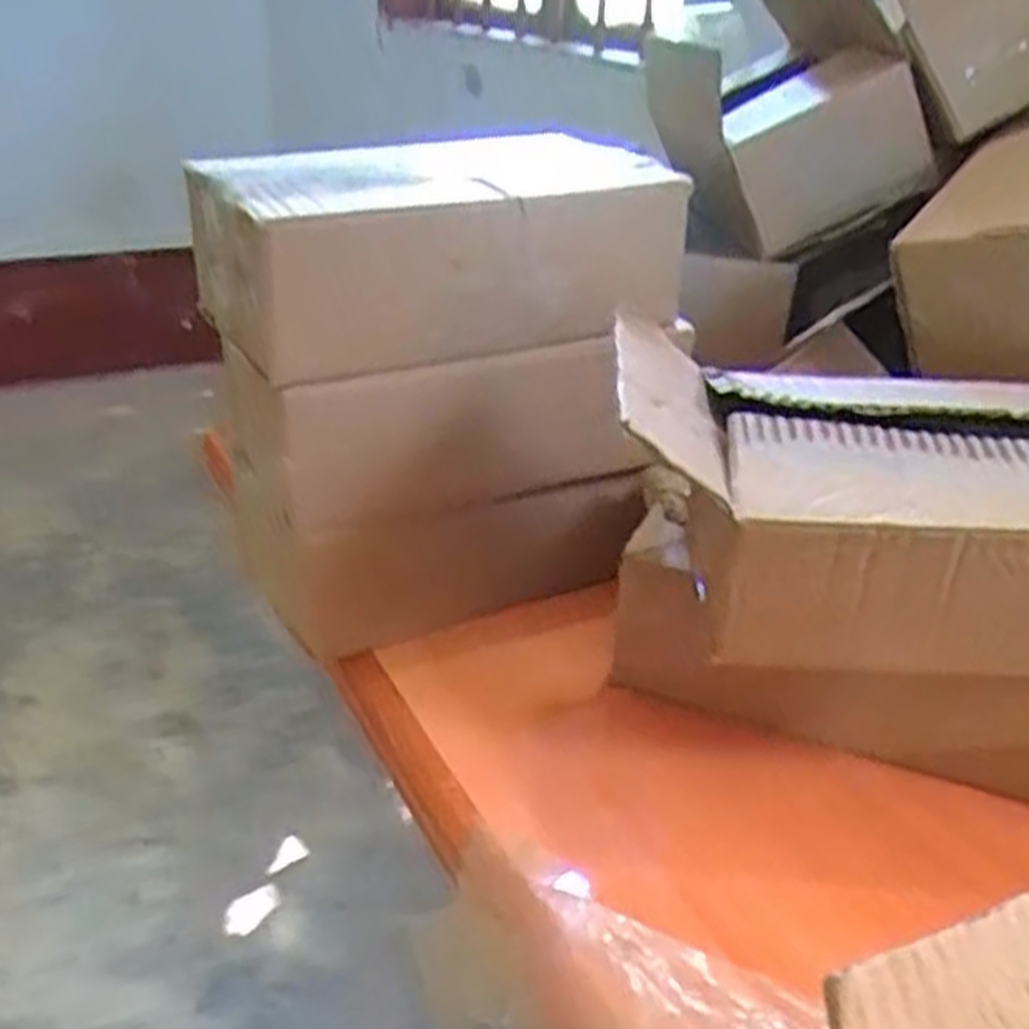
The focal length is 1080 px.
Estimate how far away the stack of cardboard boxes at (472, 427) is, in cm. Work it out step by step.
Edge pixels: (405, 143), (405, 641)
Actual size ≈ 24.7 cm
Size in pixels = 641 − 143 = 498 px
Depth = focal length × actual size / size in pixels = 1080 × 24.7 / 498 = 53.6 cm
